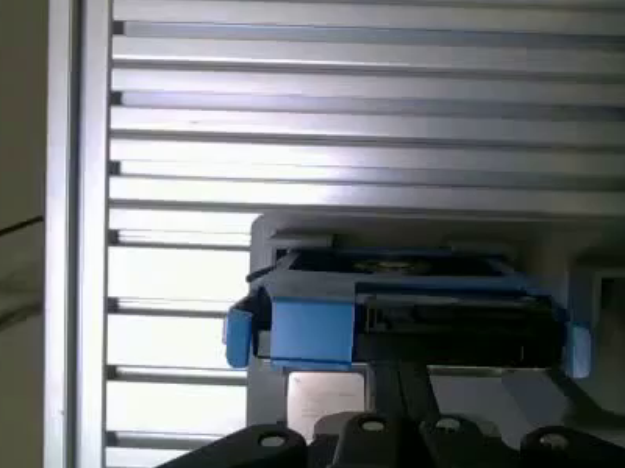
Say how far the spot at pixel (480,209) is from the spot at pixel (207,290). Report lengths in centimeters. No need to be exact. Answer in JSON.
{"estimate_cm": 16}
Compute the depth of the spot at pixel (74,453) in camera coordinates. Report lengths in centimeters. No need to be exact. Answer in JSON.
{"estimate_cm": 38}
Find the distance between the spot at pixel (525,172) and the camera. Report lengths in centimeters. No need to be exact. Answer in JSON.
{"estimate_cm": 34}
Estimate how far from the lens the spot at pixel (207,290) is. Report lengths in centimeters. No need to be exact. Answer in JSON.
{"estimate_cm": 36}
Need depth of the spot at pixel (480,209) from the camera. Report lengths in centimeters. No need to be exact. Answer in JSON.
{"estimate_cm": 34}
